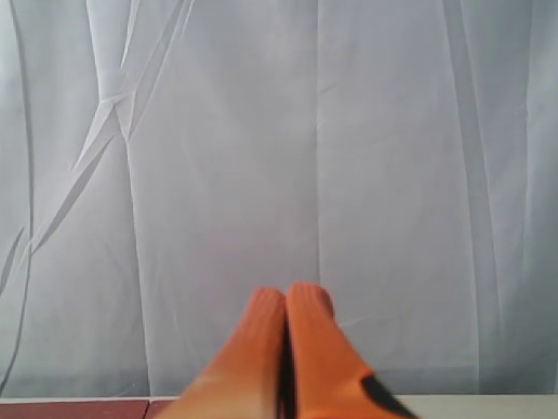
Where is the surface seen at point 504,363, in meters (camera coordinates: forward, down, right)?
(0.753, 0.213, 0.314)

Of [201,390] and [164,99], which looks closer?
[201,390]

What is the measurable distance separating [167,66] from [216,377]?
2.070ft

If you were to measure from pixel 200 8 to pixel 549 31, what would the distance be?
422mm

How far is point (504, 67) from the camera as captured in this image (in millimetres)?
644

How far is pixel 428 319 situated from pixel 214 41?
0.467 m

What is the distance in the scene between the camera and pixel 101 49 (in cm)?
66.2

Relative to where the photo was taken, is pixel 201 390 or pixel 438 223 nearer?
pixel 201 390

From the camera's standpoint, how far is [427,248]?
0.713 m

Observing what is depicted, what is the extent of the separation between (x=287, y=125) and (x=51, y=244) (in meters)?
0.359

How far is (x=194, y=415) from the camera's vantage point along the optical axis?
71 millimetres

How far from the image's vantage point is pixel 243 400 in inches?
2.93

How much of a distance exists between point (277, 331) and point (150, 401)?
2.009 feet

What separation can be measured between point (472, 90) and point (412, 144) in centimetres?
9.7

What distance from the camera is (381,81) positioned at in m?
0.655

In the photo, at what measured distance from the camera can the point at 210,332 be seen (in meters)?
0.763

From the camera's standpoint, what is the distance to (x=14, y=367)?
792mm

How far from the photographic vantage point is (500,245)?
70.7 centimetres

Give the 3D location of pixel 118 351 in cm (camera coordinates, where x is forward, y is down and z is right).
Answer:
(77.7, 20.0, -22.7)

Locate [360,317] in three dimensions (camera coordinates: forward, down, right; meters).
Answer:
(0.746, 0.150, 0.113)

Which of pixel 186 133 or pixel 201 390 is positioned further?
pixel 186 133
